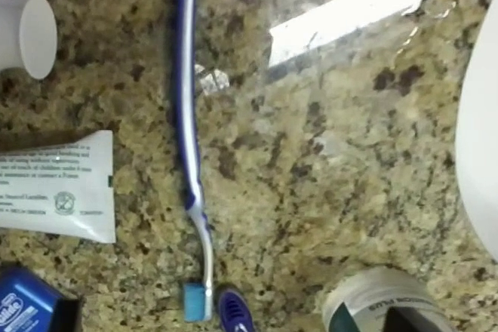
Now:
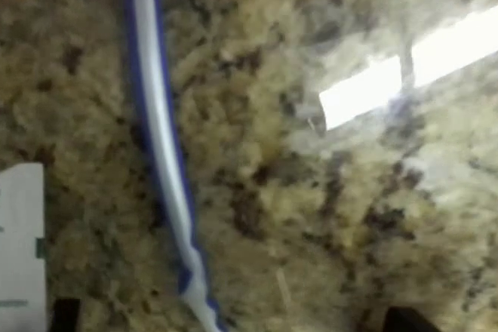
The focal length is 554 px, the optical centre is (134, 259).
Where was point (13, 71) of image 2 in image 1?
[102, 77]
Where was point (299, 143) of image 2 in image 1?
[259, 126]
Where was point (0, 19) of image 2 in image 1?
[98, 47]
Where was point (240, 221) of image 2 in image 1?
[222, 168]
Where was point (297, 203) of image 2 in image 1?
[255, 159]
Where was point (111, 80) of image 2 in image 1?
[158, 85]
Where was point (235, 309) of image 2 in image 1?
[215, 220]
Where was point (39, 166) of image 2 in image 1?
[110, 132]
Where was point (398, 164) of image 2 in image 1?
[311, 140]
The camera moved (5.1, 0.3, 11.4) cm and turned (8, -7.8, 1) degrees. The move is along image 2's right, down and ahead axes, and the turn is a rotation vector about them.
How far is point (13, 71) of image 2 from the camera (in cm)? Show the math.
Same point in image 1: (102, 77)
Lens distortion: small
With the camera's turn undone = (102, 77) rotated by (-8, 7.8, -1) degrees = (175, 159)
Shift in x = 175 − 13 = 162 px
Pixels from centre = 175 − 134 = 41 px
Depth = (focal length × move right − pixels from centre × move ahead) / shift = (554 × 5.1 − 41 × 11.4) / 162 = (2825.4 − 467.4) / 162 = 2358 / 162 = 14.6 cm
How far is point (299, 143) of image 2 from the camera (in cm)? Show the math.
Same point in image 1: (259, 126)
Lens distortion: small
With the camera's turn undone = (259, 126) rotated by (-8, 7.8, -1) degrees = (336, 199)
Shift in y = 199 − 143 = 56 px
Pixels from centre = 199 − 259 = -60 px
Depth = (focal length × move down − pixels from centre × move ahead) / shift = (554 × 0.3 − (-60) × 11.4) / 56 = (166.2 − (-684)) / 56 = 850.2 / 56 = 15.2 cm
